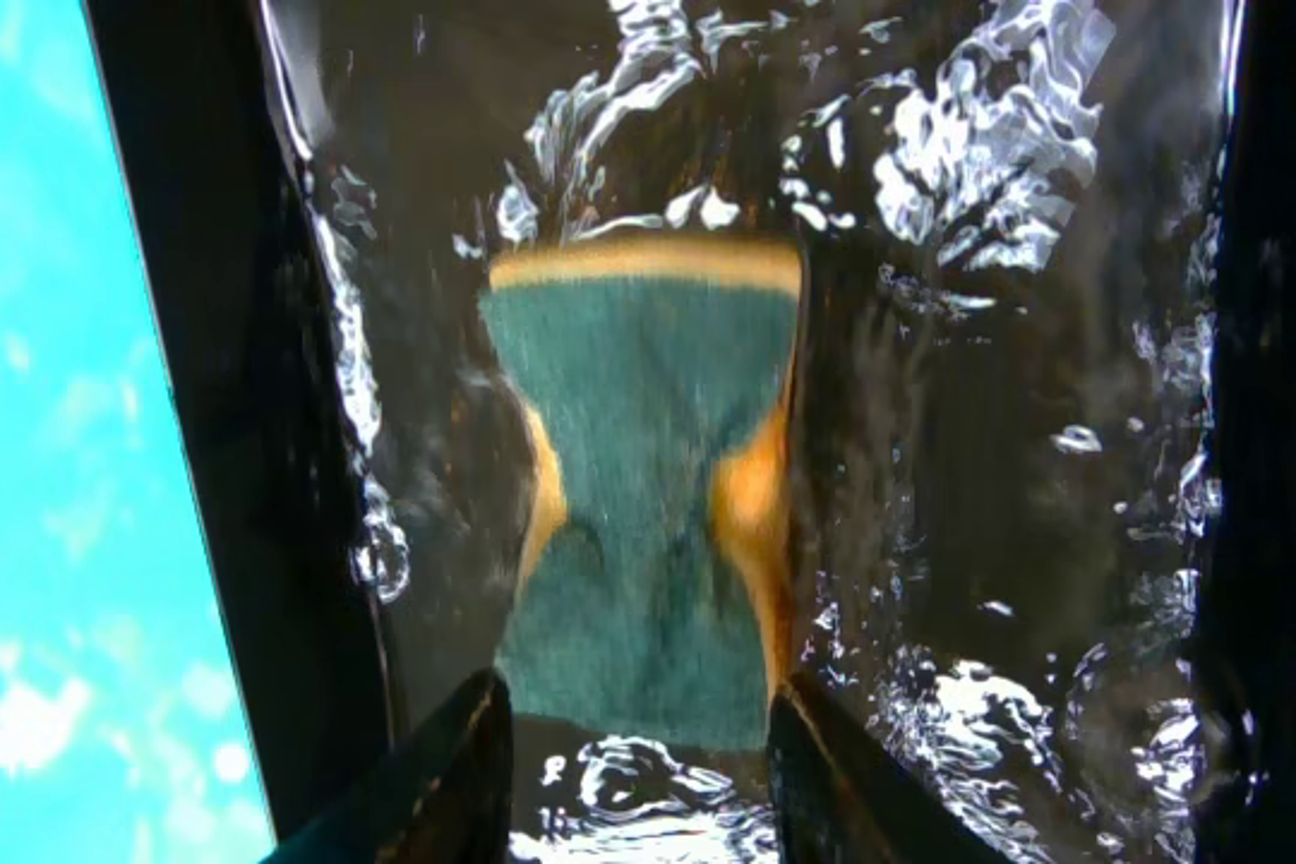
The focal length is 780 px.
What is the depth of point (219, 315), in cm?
14.0
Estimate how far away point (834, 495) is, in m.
0.152
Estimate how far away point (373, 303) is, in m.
0.158
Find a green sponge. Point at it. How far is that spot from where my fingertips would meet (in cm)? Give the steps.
Where the fingertips would meet: at (634, 715), depth ≈ 9.5 cm
Green sponge: at (639, 325), depth ≈ 12.3 cm
Ahead = object depth - fingertip depth = 12.3 - 9.5 = 2.8 cm
Right of the fingertips ≈ 0.1 cm
Down from the fingertips ≈ -5.1 cm
Distance = √(ahead² + right² + down²) = √(2.8² + 0.1² + (-5.1)²) = 5.8 cm
